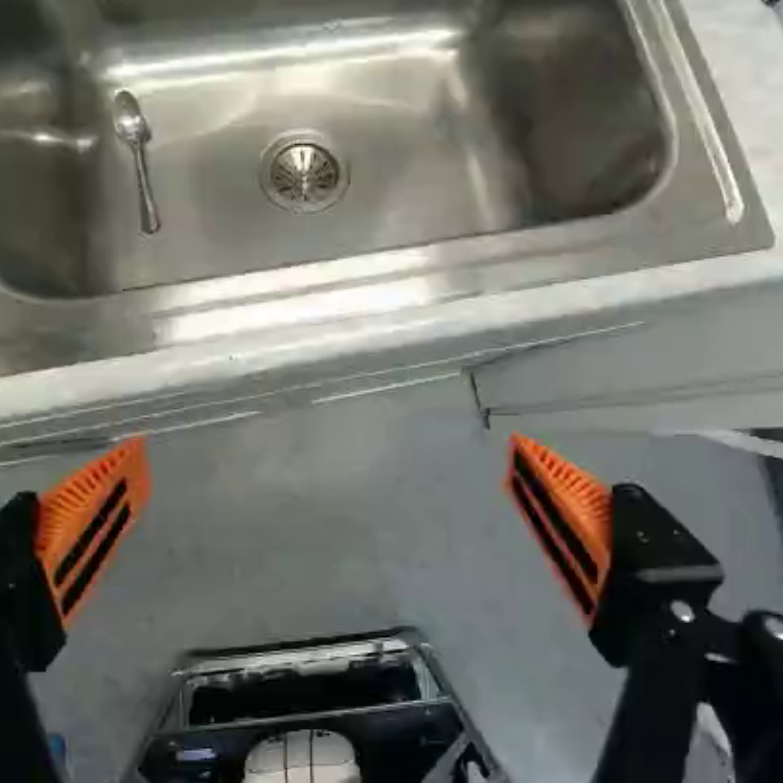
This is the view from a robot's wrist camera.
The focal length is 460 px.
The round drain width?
Around 10.4 cm
